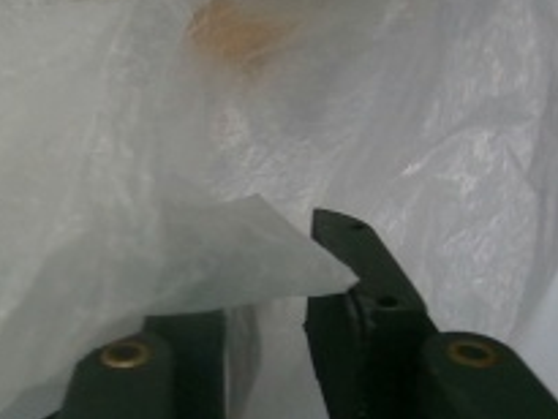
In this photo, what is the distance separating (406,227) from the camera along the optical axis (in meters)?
0.140

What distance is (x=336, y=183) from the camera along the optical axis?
14.0cm

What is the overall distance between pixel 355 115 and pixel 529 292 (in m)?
0.057

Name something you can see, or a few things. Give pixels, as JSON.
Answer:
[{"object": "bag", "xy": [246, 257]}]

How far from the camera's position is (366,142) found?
5.83 inches

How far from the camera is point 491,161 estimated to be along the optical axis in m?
0.154

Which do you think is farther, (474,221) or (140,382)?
(474,221)

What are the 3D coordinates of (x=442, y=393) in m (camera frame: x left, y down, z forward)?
(-0.017, 0.019, 0.062)

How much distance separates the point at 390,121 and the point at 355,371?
0.093 m

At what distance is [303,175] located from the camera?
0.456ft

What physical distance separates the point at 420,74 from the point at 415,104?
0.035 ft

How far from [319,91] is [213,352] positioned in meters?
0.095

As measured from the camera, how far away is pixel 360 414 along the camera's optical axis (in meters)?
0.071

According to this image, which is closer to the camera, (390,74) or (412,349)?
(412,349)

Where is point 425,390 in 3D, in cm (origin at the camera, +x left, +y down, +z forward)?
(-1.6, 2.0, 6.6)

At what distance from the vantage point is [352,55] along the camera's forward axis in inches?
6.28

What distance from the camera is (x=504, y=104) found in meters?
0.165
